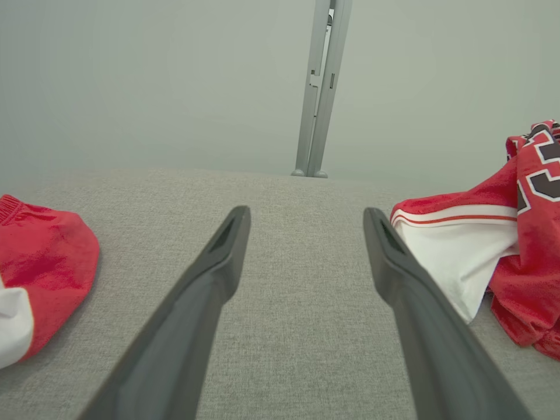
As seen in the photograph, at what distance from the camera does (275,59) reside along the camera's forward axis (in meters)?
0.655

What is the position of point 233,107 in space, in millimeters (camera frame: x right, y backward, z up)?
(-113, -706, 256)

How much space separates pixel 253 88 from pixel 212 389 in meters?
0.646

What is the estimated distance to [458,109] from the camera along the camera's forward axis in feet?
2.424

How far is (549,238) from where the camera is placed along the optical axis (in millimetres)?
207

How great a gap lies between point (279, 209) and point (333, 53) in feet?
1.589

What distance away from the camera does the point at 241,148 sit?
765mm

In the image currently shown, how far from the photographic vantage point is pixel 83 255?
0.242 meters

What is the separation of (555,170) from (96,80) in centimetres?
82.8

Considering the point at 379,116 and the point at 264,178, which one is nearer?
the point at 264,178

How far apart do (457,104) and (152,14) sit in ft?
2.548

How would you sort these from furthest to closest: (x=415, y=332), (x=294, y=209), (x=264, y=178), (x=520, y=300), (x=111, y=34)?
(x=111, y=34)
(x=264, y=178)
(x=294, y=209)
(x=520, y=300)
(x=415, y=332)

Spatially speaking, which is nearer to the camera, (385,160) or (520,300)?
(520,300)

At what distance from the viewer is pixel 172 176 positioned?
1.410ft

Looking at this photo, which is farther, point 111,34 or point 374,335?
point 111,34

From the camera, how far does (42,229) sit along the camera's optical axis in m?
0.222

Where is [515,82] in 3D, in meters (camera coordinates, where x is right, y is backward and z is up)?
(0.642, -0.709, 0.348)

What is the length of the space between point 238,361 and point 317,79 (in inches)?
25.72

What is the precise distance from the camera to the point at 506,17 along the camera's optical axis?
24.61 inches

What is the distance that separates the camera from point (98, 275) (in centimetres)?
25.3

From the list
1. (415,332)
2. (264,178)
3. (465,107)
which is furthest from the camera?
(465,107)

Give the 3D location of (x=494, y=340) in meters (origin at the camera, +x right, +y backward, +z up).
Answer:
(0.180, -0.225, -0.109)

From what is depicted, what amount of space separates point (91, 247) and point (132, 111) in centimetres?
55.3
